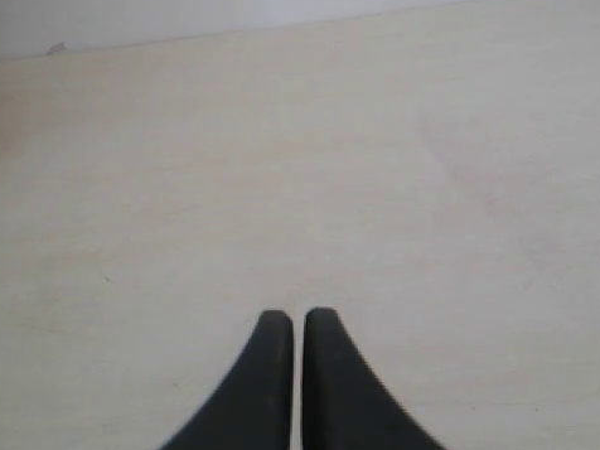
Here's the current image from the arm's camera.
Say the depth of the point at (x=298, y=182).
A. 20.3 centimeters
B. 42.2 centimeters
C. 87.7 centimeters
B

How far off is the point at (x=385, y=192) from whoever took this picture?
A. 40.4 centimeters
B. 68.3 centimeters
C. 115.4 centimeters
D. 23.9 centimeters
A

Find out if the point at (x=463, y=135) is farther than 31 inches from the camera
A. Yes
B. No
B

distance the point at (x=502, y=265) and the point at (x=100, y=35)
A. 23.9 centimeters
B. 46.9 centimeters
B

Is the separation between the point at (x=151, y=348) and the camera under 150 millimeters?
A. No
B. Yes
A

